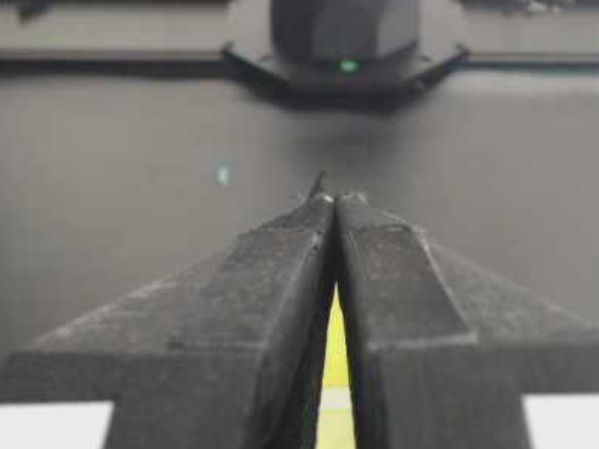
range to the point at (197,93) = 77.6 centimetres
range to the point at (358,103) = 75.8 centimetres
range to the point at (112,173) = 67.5 centimetres
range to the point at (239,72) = 80.2 centimetres
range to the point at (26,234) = 61.4 centimetres
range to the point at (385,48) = 76.1 centimetres
